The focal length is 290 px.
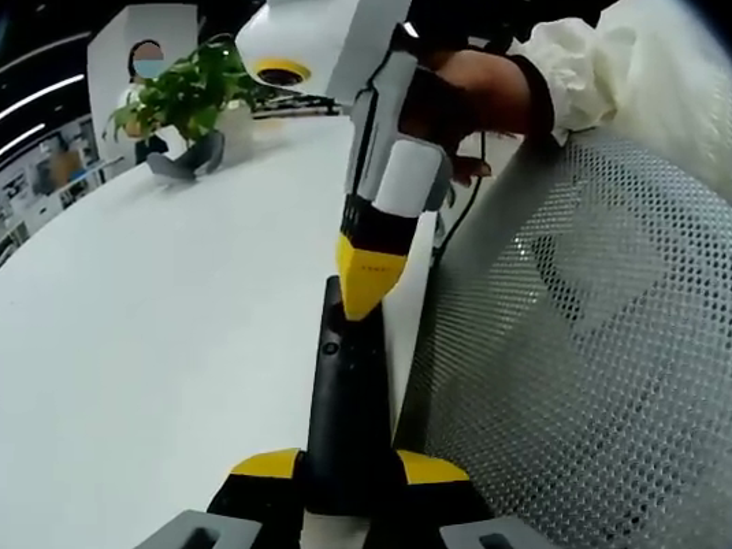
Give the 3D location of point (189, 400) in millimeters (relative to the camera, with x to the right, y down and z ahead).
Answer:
(-103, 71, 134)

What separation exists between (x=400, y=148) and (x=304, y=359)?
126mm

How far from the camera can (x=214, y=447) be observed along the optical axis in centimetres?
11.4

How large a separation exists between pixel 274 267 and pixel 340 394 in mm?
147

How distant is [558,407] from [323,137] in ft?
2.716

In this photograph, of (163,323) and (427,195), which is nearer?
(427,195)

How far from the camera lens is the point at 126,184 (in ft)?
1.937

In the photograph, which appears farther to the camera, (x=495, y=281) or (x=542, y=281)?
(x=495, y=281)

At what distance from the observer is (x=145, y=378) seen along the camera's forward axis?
0.141 meters

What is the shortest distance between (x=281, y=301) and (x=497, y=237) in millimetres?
156

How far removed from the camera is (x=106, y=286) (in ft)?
0.712

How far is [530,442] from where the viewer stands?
8.6 centimetres

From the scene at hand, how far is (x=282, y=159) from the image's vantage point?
553 millimetres

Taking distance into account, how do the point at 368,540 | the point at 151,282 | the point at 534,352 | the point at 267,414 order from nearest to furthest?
the point at 368,540, the point at 534,352, the point at 267,414, the point at 151,282

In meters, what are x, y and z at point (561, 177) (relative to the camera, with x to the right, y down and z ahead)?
(0.112, -0.059, 0.132)

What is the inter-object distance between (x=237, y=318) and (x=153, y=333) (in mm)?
72

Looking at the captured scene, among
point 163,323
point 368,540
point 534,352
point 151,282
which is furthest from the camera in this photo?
point 151,282

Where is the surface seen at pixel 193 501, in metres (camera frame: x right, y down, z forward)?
(-0.082, 0.106, 0.087)

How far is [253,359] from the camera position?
0.162 meters

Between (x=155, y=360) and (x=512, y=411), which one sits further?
(x=155, y=360)

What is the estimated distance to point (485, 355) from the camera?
5.42 inches

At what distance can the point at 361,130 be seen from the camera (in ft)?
0.466

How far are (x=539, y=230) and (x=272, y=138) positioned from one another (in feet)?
2.770
